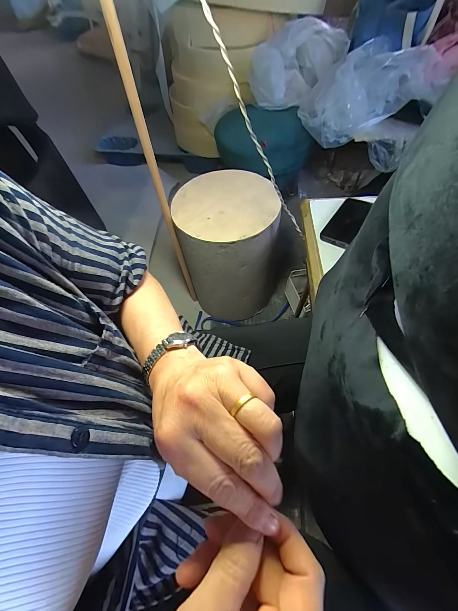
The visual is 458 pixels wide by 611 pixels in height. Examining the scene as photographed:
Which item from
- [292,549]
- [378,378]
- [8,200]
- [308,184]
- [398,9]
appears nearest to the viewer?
[292,549]

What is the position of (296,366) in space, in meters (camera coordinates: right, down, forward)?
(0.103, 0.092, 0.399)

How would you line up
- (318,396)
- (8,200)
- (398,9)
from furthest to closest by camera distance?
(398,9) > (318,396) > (8,200)

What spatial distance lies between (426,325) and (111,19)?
464mm

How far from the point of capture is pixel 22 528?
15.2 cm

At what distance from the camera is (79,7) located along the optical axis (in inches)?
50.53

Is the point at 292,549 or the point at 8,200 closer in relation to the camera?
the point at 292,549

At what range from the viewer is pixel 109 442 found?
0.17m

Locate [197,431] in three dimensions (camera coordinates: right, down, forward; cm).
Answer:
(-1.7, 6.9, 14.6)

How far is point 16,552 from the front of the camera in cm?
14.9

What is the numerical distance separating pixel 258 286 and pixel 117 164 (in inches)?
41.44

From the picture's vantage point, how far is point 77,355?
0.608 feet

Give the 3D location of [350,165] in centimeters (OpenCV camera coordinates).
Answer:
(64.0, -73.7, 138.0)

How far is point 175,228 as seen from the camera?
2.303ft

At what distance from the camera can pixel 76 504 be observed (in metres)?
0.18

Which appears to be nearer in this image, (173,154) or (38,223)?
(38,223)

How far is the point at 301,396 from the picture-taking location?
14.17 inches

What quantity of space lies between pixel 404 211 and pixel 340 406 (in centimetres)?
16.7

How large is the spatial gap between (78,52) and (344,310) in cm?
206.3

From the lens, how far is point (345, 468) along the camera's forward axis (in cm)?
23.1

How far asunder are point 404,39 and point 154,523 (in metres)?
1.28

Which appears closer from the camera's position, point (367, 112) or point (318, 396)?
point (318, 396)

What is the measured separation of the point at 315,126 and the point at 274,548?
44.07 inches
